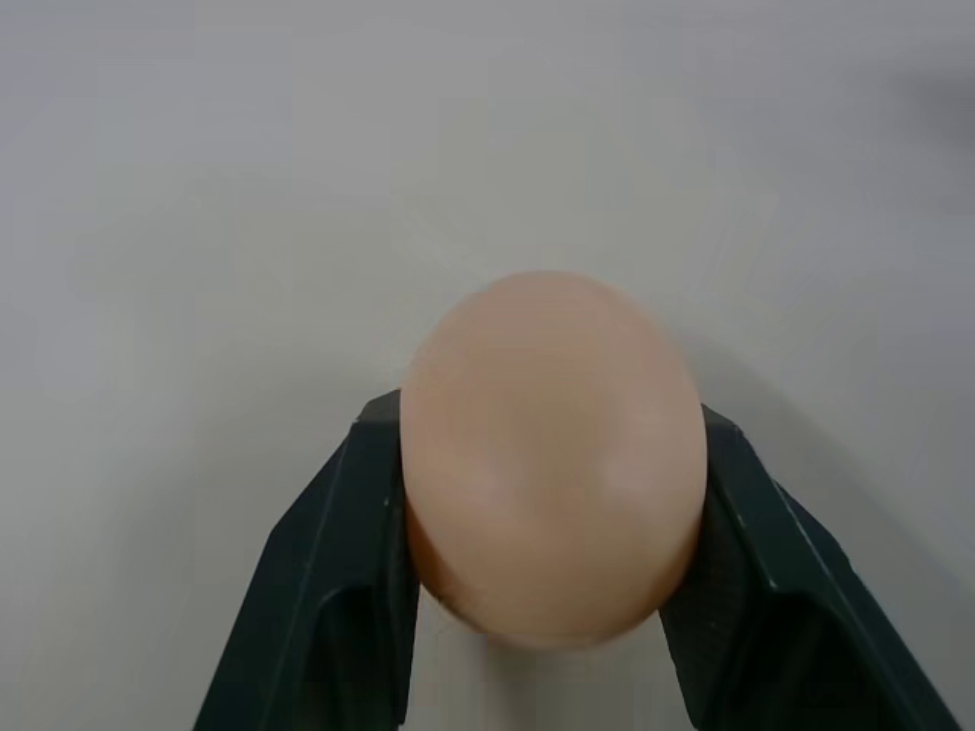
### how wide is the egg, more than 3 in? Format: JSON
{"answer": false}

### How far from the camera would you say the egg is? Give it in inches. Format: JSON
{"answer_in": 2.5}

